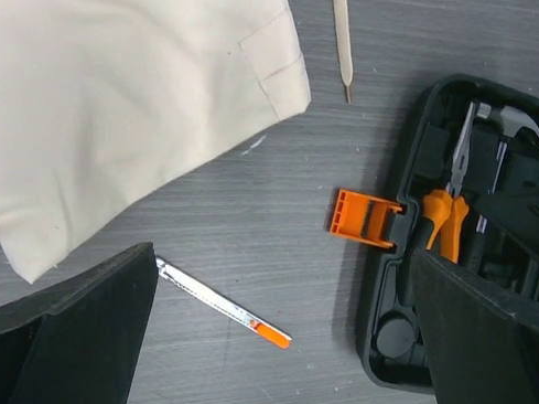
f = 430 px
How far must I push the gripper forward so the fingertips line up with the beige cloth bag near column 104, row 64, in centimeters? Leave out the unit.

14.8

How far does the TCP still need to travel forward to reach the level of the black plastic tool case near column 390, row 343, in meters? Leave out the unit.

0.055

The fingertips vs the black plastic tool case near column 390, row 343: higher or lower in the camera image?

Higher

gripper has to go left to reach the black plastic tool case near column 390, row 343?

No

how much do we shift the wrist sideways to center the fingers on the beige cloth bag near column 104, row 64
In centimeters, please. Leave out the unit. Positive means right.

-11.0

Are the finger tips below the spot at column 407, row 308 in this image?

No

